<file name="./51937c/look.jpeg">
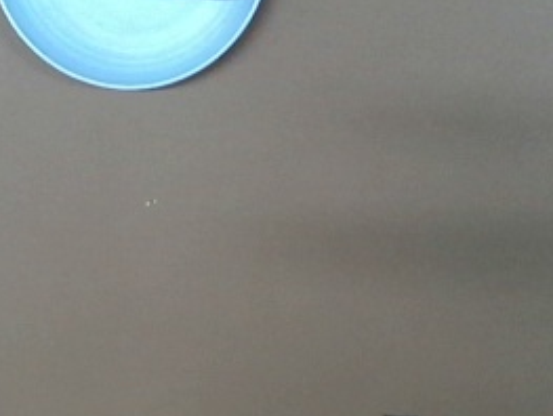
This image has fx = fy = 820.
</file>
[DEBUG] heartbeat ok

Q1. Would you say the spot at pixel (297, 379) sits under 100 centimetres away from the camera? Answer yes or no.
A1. Yes

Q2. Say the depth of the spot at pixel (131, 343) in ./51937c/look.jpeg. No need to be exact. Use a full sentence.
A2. The spot at pixel (131, 343) in ./51937c/look.jpeg sits 65 centimetres from the camera.

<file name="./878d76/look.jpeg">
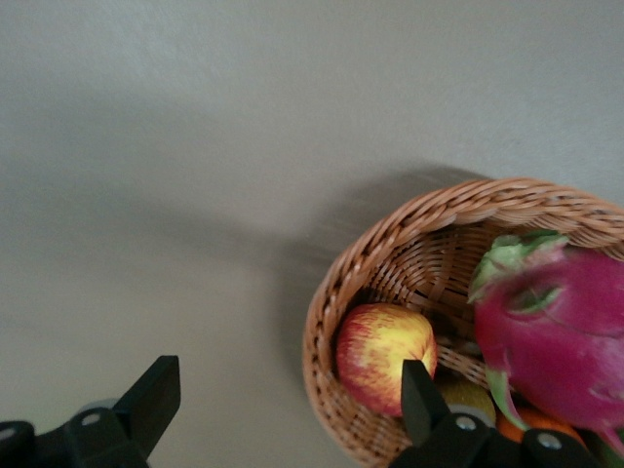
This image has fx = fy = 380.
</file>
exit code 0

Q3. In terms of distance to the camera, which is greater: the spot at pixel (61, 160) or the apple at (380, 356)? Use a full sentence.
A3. In this photo, of the spot at pixel (61, 160) and the apple at (380, 356), the more distant one is the spot at pixel (61, 160).

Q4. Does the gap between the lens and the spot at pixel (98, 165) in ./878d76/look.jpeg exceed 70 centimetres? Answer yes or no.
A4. No

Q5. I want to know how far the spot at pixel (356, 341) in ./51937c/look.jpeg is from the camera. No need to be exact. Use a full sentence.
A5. The distance between the camera and the spot at pixel (356, 341) in ./51937c/look.jpeg comes out to 65 centimetres.

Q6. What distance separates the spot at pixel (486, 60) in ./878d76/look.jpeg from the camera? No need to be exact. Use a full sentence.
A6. Along the camera's viewing axis, the spot at pixel (486, 60) in ./878d76/look.jpeg is 26 centimetres out.

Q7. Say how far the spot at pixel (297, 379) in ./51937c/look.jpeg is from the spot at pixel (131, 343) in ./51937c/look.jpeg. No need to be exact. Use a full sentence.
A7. The segment joining the spot at pixel (297, 379) in ./51937c/look.jpeg and the spot at pixel (131, 343) in ./51937c/look.jpeg has a length of 13 centimetres.

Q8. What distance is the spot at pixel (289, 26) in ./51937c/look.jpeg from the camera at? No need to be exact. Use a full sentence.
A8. The distance from the camera to the spot at pixel (289, 26) in ./51937c/look.jpeg is 59 centimetres.

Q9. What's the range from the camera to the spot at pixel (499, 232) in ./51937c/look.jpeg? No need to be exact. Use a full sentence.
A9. The spot at pixel (499, 232) in ./51937c/look.jpeg is at a depth of 64 centimetres.

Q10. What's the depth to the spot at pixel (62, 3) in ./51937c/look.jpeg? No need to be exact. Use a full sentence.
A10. The spot at pixel (62, 3) in ./51937c/look.jpeg is at a depth of 57 centimetres.

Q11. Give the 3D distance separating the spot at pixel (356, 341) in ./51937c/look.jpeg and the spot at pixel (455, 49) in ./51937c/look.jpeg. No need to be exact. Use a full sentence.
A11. The real-world distance between the spot at pixel (356, 341) in ./51937c/look.jpeg and the spot at pixel (455, 49) in ./51937c/look.jpeg is approximately 24 centimetres.

